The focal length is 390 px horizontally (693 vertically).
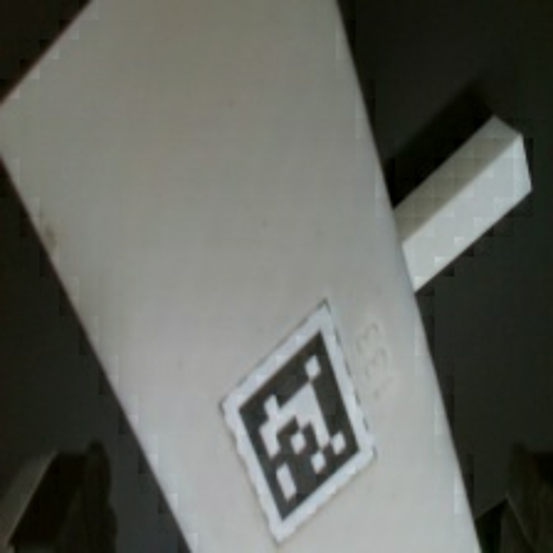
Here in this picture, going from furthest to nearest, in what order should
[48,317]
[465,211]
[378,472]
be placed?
[48,317]
[465,211]
[378,472]

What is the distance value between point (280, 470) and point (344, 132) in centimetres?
4.3

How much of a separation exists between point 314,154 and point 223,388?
0.033m

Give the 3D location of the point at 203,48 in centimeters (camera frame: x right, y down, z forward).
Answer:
(-1.3, -2.2, 6.7)

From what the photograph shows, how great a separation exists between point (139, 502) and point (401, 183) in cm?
23.3

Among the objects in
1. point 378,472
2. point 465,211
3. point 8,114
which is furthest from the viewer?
point 465,211

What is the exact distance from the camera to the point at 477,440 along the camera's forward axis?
0.299 metres

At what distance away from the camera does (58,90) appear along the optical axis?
66 millimetres

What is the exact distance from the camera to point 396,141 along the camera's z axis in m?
0.243

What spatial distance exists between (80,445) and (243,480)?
0.247 meters

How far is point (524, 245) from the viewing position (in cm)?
26.2

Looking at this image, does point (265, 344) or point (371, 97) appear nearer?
point (265, 344)

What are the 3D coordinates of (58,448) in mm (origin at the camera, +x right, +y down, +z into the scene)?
(-162, 72, 286)

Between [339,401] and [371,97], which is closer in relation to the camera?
[339,401]

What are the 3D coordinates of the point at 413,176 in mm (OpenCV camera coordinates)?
(85, -34, 249)

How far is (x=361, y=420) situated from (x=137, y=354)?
4.8 cm

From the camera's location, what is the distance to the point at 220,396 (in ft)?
0.265

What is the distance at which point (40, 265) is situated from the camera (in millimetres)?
253

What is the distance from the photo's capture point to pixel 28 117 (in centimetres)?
6.7

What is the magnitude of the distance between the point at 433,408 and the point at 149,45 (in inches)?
2.76

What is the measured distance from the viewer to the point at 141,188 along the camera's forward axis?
71 mm

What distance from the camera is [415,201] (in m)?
0.243

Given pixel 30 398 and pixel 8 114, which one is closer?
pixel 8 114
